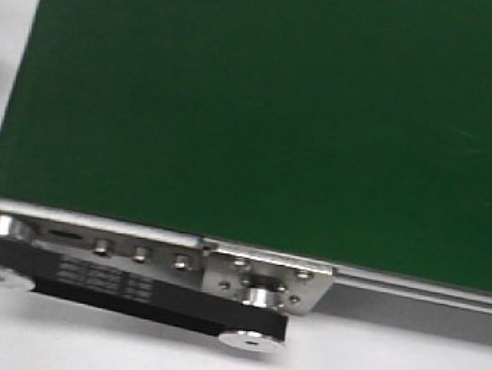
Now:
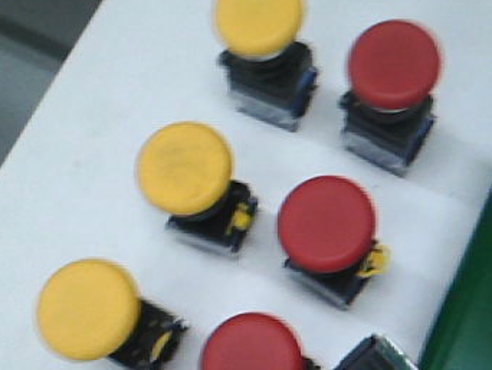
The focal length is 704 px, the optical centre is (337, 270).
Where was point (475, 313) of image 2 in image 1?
[59, 38]
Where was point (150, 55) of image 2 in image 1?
out of view
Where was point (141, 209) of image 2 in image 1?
out of view
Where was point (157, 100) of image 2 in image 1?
out of view
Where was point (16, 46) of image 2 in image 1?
out of view
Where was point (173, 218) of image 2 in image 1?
out of view
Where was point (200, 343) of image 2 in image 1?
out of view
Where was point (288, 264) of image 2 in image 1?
out of view
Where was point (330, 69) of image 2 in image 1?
out of view
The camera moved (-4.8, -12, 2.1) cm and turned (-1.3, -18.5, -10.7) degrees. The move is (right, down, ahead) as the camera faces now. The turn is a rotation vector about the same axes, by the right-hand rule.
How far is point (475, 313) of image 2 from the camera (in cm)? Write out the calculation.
Same point in image 1: (59, 38)
Lens distortion: small
With the camera's turn undone = (59, 38) rotated by (1.3, 18.5, 10.7) degrees = (343, 10)
Disparity in y = 10 - 313 = -303 px
Pixels from centre = 10 - 270 = -260 px
Depth = (focal length × move down - pixels from centre × move ahead) / disparity = (704 × (-12) - (-260) × 2.1) / (-303) = (-8448 - (-546)) / (-303) = -7902 / (-303) = 26.1 cm
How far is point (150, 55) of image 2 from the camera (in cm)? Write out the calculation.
Same point in image 1: out of view, so can't triangulate
Depth by eye ≈ 37.4 cm
